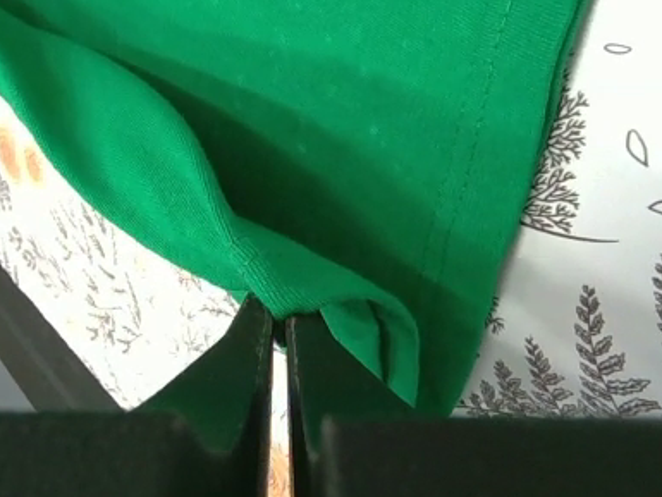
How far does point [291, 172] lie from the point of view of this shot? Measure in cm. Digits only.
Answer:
19.6
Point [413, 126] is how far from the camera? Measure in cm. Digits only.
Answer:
15.9
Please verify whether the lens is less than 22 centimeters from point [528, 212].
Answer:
yes
